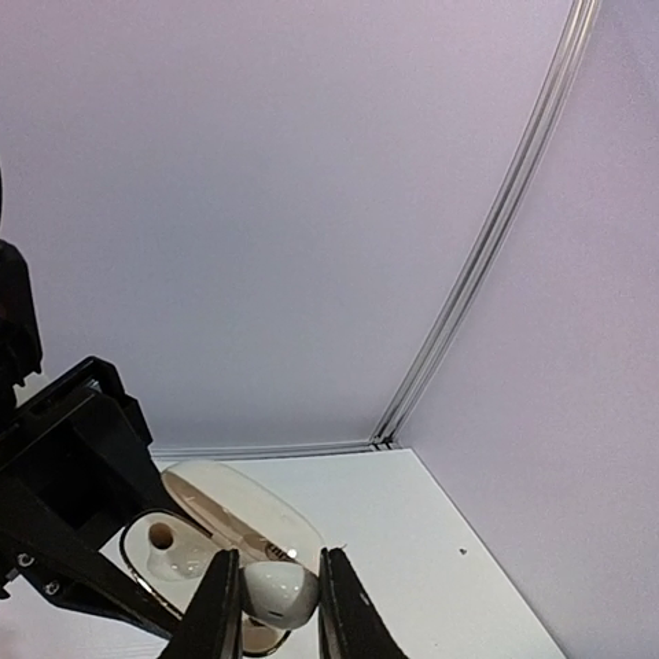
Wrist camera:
Does the small white earbud seen at x=280, y=591 lie within 3.2 cm of the gripper's fingertips in a direct line? Yes or no?
Answer:
Yes.
Relative to the small white earbud seen at x=280, y=591, which way is the white gold-rimmed charging case seen at x=168, y=552 in the photo: right or left?
Answer:
left
